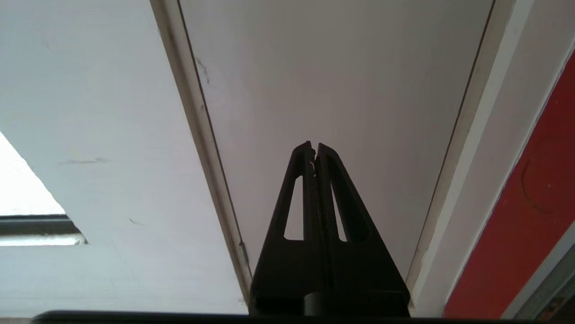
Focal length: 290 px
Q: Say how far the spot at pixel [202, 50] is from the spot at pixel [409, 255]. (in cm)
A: 77.0 cm
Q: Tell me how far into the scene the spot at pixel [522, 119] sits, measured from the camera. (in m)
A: 0.539 m
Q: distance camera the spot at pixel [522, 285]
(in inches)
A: 22.9 in
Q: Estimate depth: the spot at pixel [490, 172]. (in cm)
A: 61.3 cm
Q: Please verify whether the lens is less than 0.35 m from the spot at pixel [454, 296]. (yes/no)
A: No
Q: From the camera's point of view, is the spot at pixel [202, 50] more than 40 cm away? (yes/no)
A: Yes
